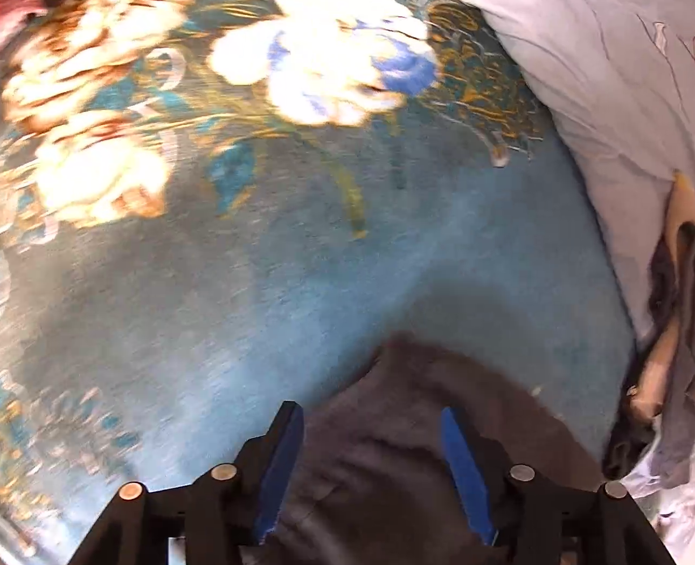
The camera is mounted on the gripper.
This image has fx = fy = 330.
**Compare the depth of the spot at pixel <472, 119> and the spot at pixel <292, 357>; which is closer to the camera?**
spot at pixel <292, 357>

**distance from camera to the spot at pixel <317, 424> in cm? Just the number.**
18.2

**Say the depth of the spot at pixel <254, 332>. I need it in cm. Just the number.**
17.7

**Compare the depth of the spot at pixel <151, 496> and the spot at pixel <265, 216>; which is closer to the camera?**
spot at pixel <151, 496>

